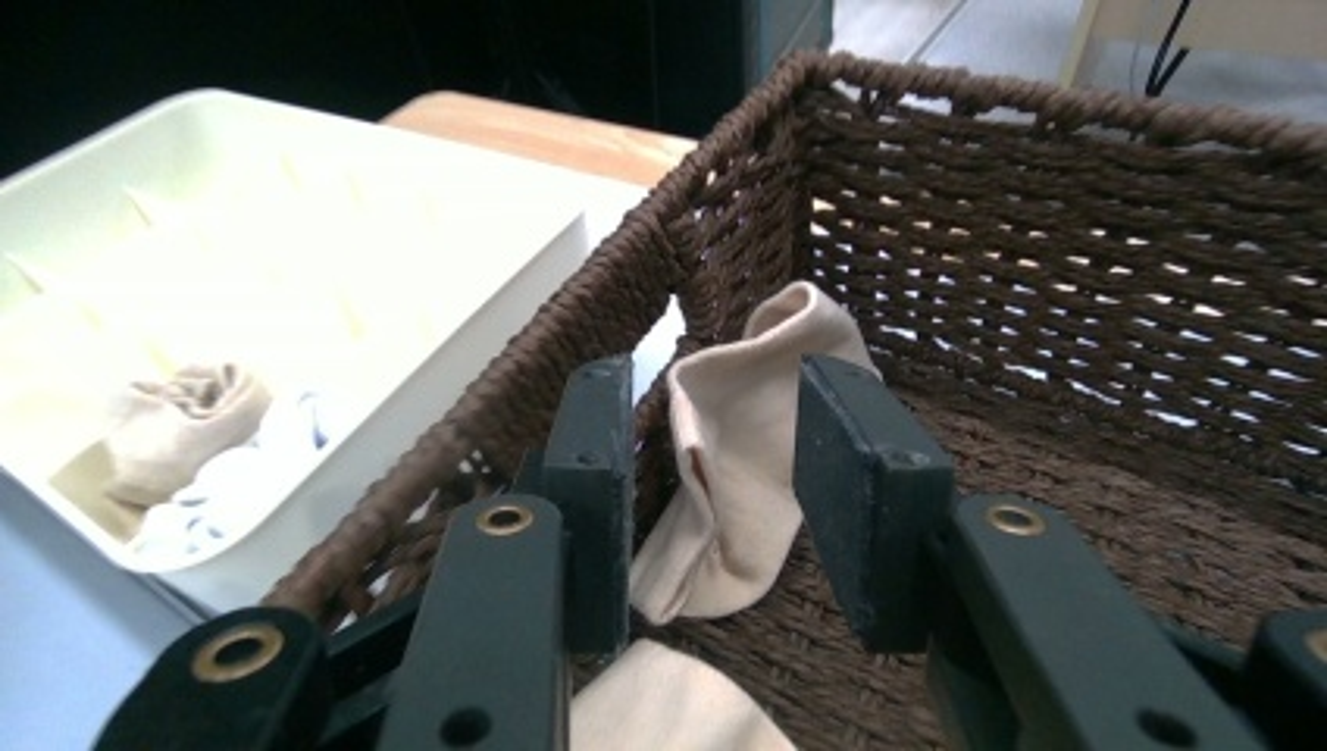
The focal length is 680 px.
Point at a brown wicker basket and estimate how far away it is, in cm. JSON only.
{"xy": [1062, 242], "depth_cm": 21.3}
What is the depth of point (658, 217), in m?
0.173
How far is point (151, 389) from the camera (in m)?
0.225
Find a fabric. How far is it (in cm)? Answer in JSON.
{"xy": [661, 705], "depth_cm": 17.3}
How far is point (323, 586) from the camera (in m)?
0.115
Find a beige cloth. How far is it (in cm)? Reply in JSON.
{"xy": [730, 521], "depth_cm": 21.5}
